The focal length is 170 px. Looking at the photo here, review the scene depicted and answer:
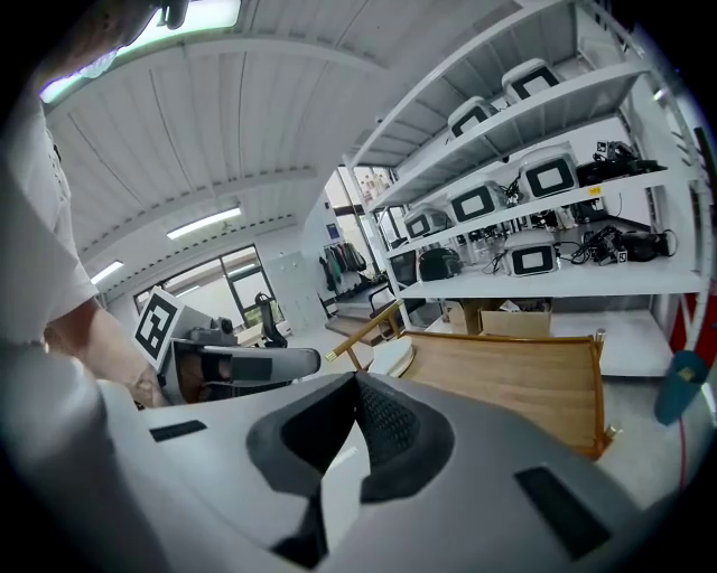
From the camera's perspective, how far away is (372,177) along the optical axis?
1.185 meters

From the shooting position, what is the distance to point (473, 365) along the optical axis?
1.236 feet

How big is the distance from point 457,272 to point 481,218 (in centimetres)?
65.1

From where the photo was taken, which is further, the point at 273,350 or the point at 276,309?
the point at 276,309

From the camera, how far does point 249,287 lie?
377.5 centimetres

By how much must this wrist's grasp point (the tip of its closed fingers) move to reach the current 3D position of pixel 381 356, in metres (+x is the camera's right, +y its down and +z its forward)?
(0.086, 0.162, 0.417)

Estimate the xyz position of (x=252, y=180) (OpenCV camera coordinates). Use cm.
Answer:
(-153.3, -160.9, 200.8)

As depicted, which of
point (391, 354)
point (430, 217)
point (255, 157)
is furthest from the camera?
point (255, 157)

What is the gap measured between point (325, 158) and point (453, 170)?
6.766 ft

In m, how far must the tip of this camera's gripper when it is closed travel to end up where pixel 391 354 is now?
0.460

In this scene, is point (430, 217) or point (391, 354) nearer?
point (391, 354)

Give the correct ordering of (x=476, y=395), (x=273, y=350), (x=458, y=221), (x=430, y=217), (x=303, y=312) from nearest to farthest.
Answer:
(x=273, y=350)
(x=476, y=395)
(x=458, y=221)
(x=430, y=217)
(x=303, y=312)

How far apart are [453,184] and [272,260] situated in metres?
3.515

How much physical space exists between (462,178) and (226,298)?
4751 millimetres

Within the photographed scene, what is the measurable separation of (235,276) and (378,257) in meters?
4.239

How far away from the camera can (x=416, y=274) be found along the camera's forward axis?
168.1cm

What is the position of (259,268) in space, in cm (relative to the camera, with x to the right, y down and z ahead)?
(-245.0, -55.1, 390.1)

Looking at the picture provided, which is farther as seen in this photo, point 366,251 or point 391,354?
point 366,251

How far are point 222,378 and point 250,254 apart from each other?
4582 mm

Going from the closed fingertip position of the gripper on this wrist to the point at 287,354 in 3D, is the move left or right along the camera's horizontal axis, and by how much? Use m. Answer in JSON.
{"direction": "left", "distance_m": 0.052}

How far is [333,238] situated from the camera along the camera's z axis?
14.934 feet

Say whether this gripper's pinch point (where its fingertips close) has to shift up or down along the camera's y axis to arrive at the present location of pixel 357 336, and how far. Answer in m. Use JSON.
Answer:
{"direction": "down", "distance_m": 0.110}

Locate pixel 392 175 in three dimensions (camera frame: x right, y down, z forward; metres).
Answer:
(0.377, -1.218, 1.576)

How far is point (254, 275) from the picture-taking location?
12.635 ft

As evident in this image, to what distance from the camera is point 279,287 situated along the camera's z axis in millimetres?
3539

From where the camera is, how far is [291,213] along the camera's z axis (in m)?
3.861

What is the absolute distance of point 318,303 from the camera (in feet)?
12.903
